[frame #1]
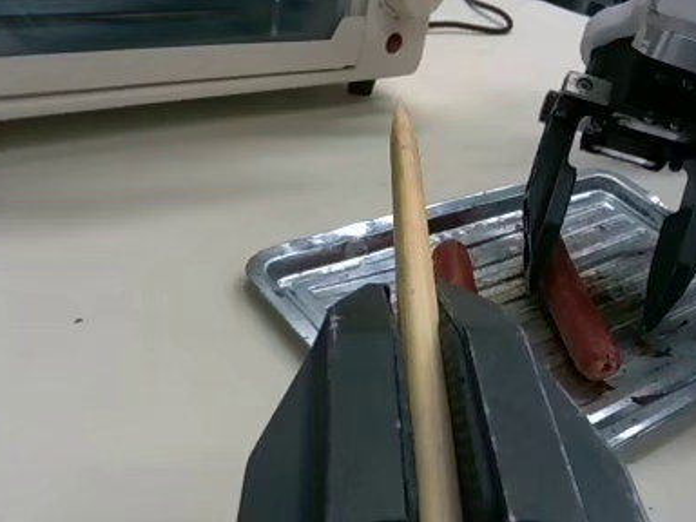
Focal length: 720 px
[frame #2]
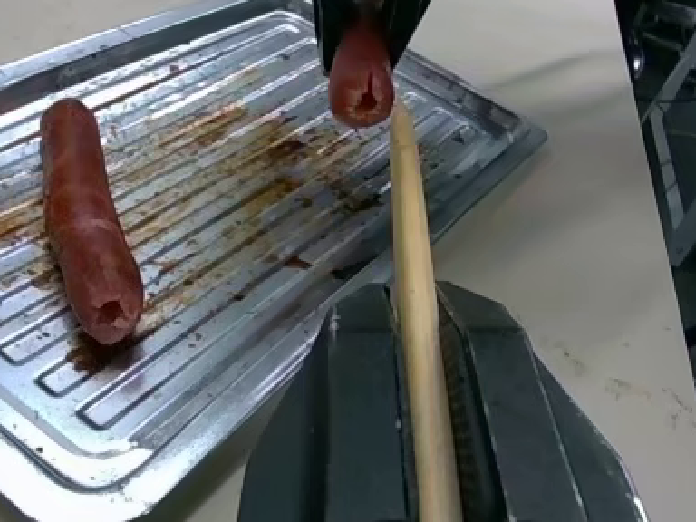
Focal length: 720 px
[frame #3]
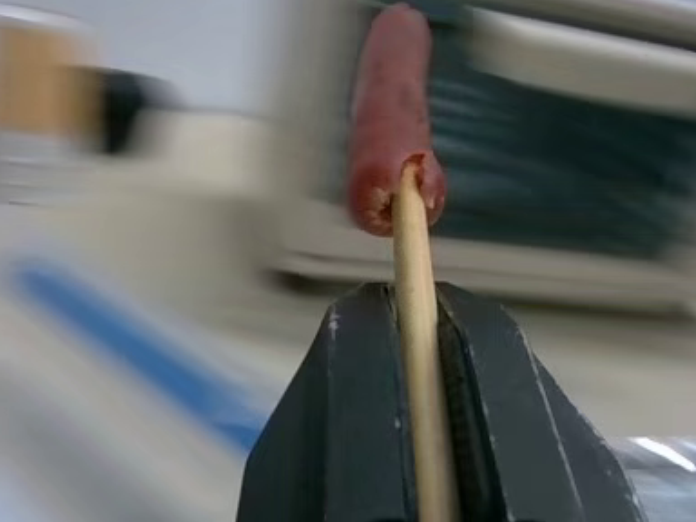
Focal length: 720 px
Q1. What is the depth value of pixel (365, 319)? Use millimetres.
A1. 80

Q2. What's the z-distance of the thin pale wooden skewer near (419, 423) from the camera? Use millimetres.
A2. 72

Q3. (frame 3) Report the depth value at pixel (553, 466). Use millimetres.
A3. 63

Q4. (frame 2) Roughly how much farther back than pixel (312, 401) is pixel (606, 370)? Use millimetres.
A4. 127

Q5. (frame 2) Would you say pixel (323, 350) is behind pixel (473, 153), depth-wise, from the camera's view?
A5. no

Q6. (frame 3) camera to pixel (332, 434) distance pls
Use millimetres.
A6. 65

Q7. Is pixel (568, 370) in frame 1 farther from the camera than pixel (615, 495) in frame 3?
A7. yes

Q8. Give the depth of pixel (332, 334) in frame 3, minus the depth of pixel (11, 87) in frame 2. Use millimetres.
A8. -154

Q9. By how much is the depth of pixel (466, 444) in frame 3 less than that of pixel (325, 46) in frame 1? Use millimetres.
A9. 364

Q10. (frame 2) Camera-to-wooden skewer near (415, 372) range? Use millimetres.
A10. 80

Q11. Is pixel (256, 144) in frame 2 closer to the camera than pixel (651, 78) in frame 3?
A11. yes

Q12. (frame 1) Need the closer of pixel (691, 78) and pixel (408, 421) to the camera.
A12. pixel (408, 421)

